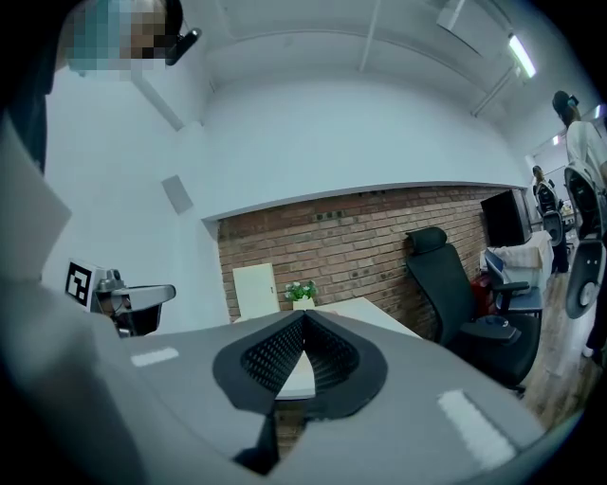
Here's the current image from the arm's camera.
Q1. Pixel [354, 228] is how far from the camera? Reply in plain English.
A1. From the lens, pixel [354, 228] is about 91.7 centimetres away.

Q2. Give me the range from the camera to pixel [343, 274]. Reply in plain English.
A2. The estimated depth of pixel [343, 274] from the camera is 87.2 centimetres.

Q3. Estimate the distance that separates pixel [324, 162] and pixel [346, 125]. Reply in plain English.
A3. Measured in 3D, the distance from pixel [324, 162] to pixel [346, 125] is 41.0 centimetres.

